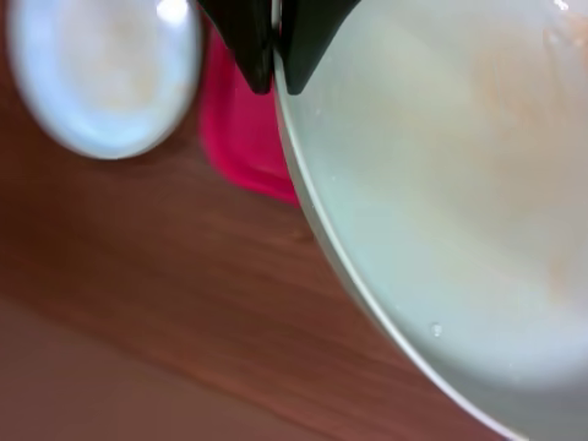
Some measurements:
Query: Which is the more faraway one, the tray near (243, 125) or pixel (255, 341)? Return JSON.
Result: {"value": "pixel (255, 341)"}
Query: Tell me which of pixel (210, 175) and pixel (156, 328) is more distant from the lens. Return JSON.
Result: {"value": "pixel (156, 328)"}
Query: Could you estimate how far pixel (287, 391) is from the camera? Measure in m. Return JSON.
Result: {"value_m": 0.376}
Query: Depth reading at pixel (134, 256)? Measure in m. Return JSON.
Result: {"value_m": 0.393}
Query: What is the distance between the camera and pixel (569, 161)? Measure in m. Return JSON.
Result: {"value_m": 0.129}
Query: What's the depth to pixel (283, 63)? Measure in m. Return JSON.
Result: {"value_m": 0.080}
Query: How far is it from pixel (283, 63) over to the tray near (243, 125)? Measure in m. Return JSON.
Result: {"value_m": 0.248}
